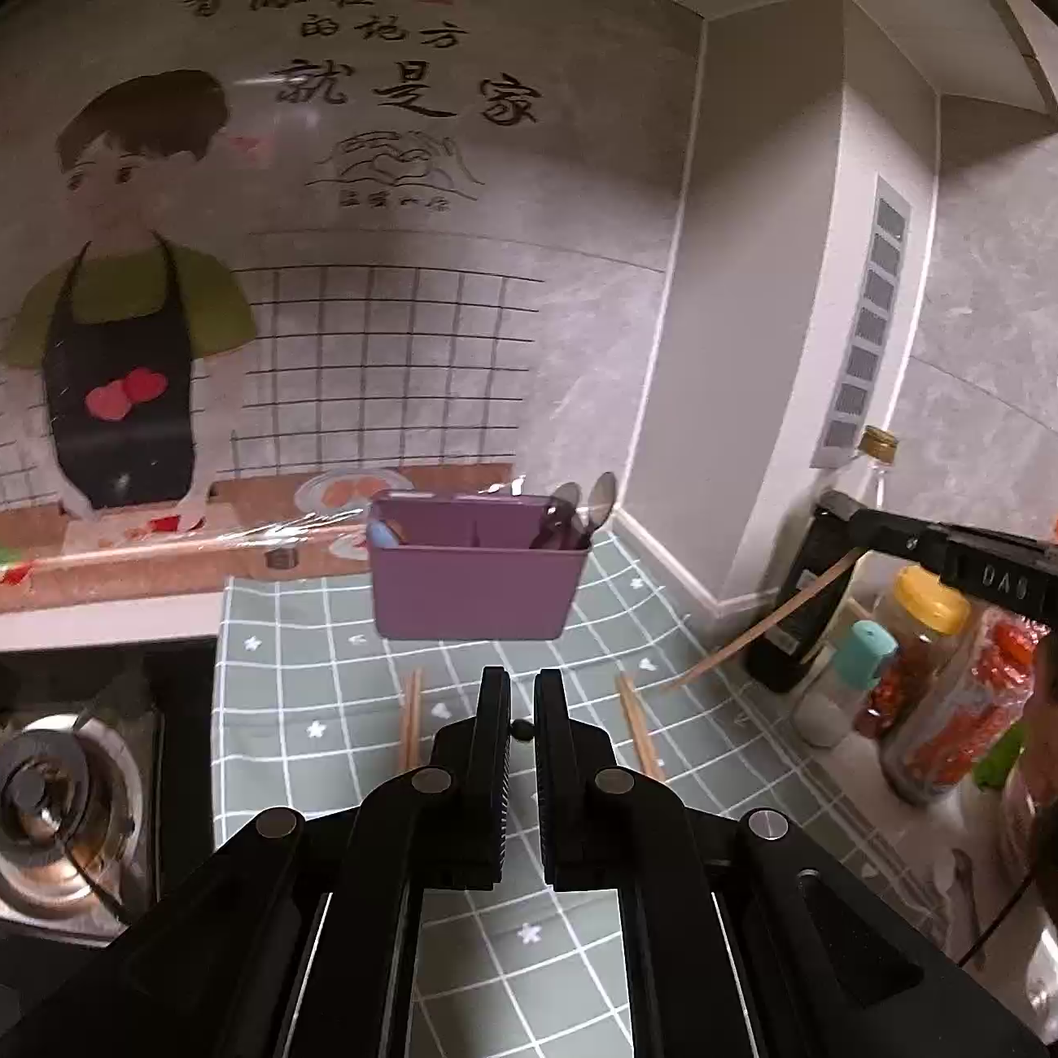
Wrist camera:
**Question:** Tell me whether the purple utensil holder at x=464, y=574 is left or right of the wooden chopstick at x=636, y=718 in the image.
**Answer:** left

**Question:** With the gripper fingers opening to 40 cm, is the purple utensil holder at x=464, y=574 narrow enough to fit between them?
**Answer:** yes

